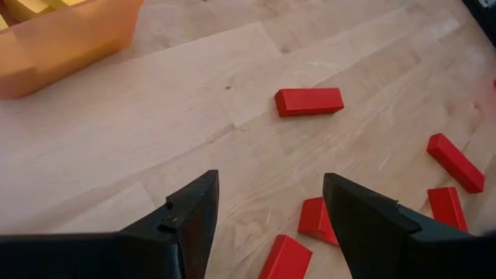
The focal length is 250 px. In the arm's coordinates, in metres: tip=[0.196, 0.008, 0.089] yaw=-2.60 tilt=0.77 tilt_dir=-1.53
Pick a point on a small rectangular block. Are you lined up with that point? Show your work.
Small rectangular block: at (314, 225)
Going straight down, the gripper lands at: (207, 202)
Error right in the picture: about 0.087 m
Error up in the picture: about -0.018 m
Picture right, in the arm's axes = (cos(yaw), sin(yaw)) = (cos(-2.60), sin(-2.60)) = (-0.857, -0.516)
Picture up, in the arm's axes = (-sin(yaw), cos(yaw)) = (0.516, -0.857)
Move = error right * picture right + error up * picture up = 0.087 * (-0.857, -0.516) + (-0.018) * (0.516, -0.857) = (-0.084, -0.029) m
Target = tip + move = (0.196, 0.008) + (-0.084, -0.029) = (0.112, -0.021) m
Length of the move = sqrt((-0.084)^2 + (-0.029)^2) = 0.089 m
Lined up (within 0.02 m)? 0.089 >= 0.02, so no
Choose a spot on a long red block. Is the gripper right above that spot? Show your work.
Long red block: at (443, 196)
Going straight down, the gripper lands at: (207, 202)
Error right in the picture: about 0.286 m
Error up in the picture: about 0.015 m
Picture right, in the arm's axes = (cos(yaw), sin(yaw)) = (cos(-2.60), sin(-2.60)) = (-0.857, -0.516)
Picture up, in the arm's axes = (-sin(yaw), cos(yaw)) = (0.516, -0.857)
Move = error right * picture right + error up * picture up = 0.286 * (-0.857, -0.516) + 0.015 * (0.516, -0.857) = (-0.237, -0.160) m
Target = tip + move = (0.196, 0.008) + (-0.237, -0.160) = (-0.041, -0.152) m
Length of the move = sqrt((-0.237)^2 + (-0.160)^2) = 0.286 m
Lined up (within 0.02 m)? 0.286 >= 0.02, so no
